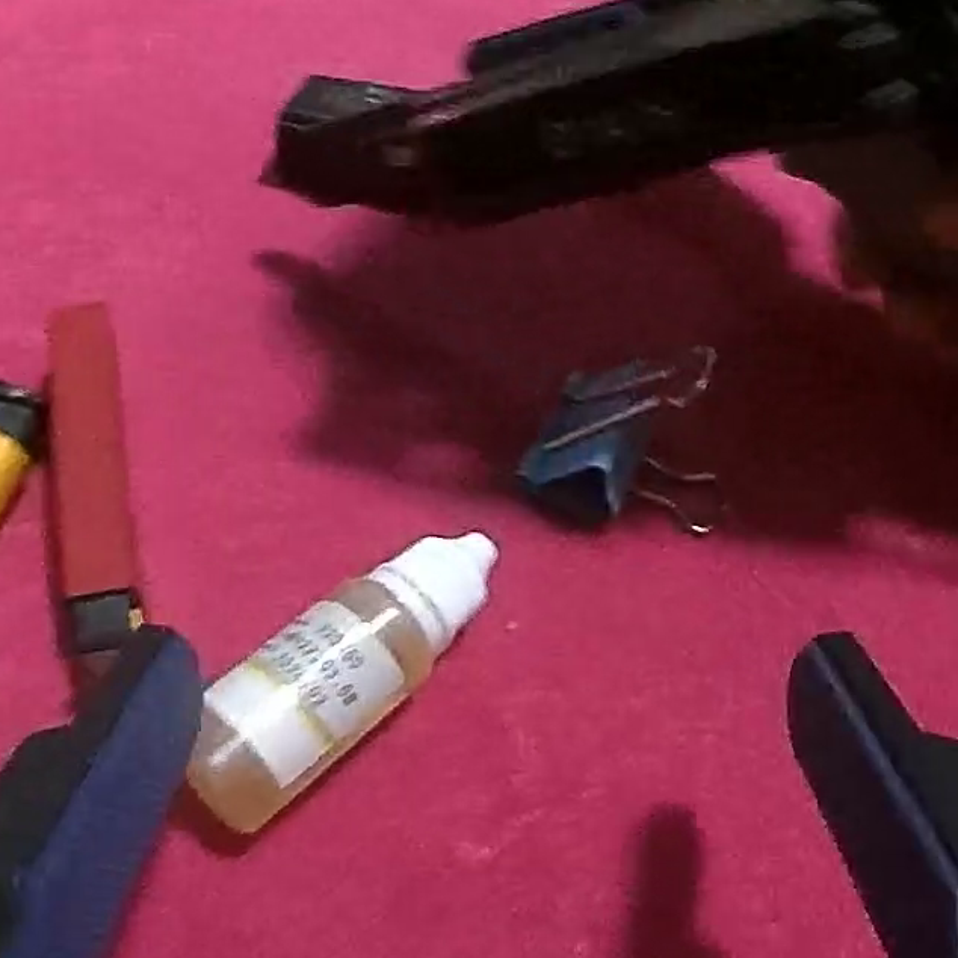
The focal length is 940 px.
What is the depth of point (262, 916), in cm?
11.8
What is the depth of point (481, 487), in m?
0.177
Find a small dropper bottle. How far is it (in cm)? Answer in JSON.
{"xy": [355, 656], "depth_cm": 13.0}
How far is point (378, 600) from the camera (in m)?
0.136
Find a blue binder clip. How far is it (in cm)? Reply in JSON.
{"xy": [582, 466], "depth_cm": 16.7}
